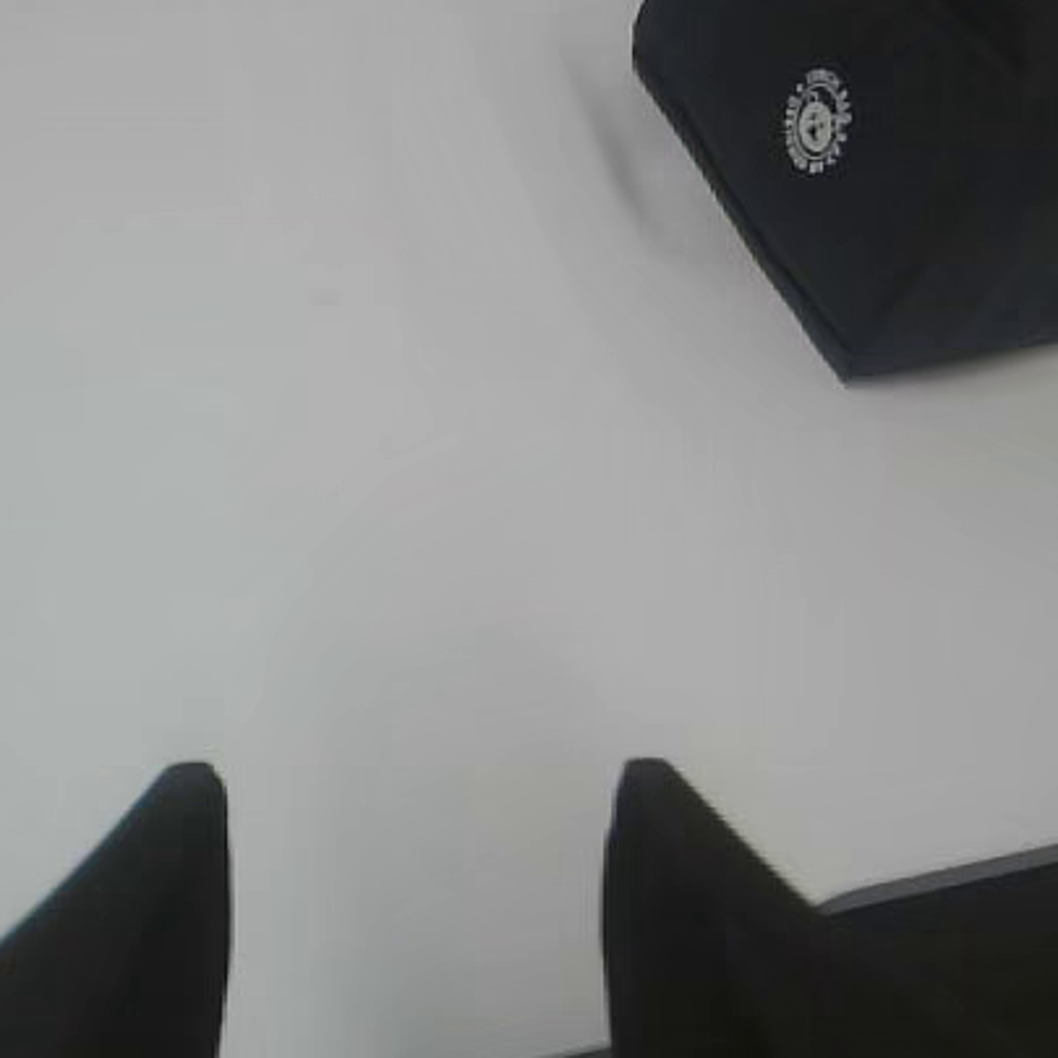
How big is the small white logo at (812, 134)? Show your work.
Actual span ≈ 3.4 cm
Opposite edges: (802, 171), (832, 71)
Apparent span = √((832 − 802)² + (171 − 71)²) = 104 px
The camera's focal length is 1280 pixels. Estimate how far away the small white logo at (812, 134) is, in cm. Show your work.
Distance = focal length × actual span / apparent span = 1280 × 3.4 / 104 = 41.8 cm
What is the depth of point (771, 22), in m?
0.45
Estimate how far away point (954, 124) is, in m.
0.38
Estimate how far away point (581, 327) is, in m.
0.47
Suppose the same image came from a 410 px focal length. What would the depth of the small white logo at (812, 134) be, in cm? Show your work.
Distance = focal length × actual span / apparent span = 410 × 3.4 / 104 = 13.4 cm
